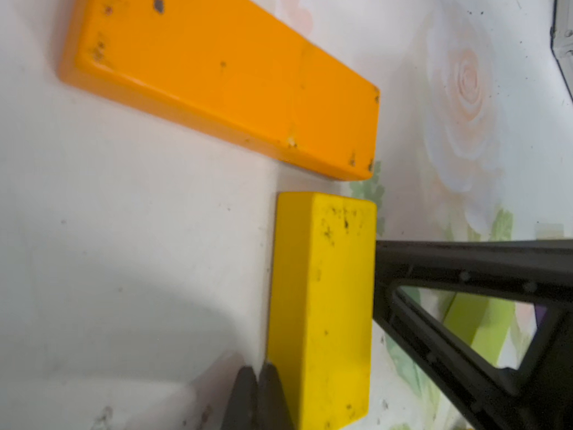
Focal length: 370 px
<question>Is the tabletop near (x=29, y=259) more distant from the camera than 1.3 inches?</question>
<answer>yes</answer>
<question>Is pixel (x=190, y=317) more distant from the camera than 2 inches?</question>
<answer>yes</answer>
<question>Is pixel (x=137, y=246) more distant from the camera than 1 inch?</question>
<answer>yes</answer>
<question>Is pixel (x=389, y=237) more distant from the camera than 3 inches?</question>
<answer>yes</answer>
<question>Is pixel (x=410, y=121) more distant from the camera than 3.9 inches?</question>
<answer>yes</answer>
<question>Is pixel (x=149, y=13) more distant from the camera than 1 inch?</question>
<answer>yes</answer>
